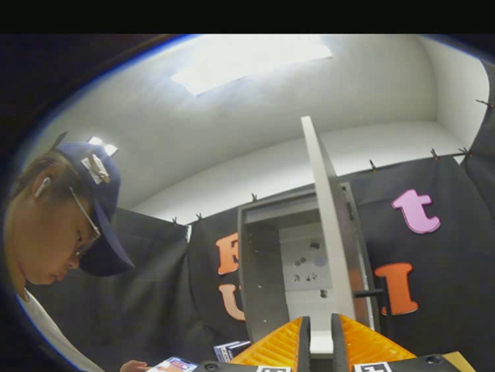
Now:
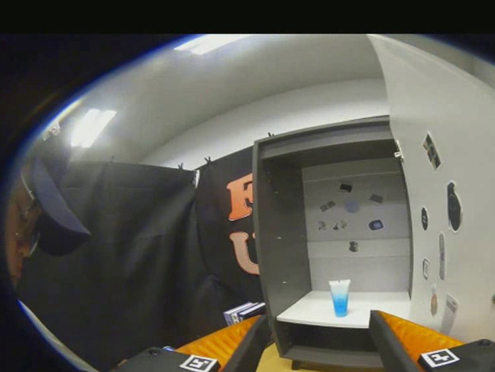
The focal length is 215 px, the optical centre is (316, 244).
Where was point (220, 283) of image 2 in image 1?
[210, 328]
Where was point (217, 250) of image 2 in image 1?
[207, 299]
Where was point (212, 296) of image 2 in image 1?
[202, 338]
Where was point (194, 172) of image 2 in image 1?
[186, 227]
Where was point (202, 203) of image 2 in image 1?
[194, 256]
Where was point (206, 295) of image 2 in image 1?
[196, 337]
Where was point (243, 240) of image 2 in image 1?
[231, 291]
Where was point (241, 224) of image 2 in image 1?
[229, 277]
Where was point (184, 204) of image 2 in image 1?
[177, 255]
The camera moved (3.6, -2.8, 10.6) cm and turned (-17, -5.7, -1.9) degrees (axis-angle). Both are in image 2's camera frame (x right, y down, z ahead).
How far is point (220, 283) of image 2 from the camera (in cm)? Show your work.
In image 1: (210, 328)
Lens distortion: too large to triangulate
Depth ≈ 103.2 cm
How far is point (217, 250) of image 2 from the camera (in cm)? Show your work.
In image 1: (207, 299)
Lens distortion: too large to triangulate
Depth ≈ 103.4 cm
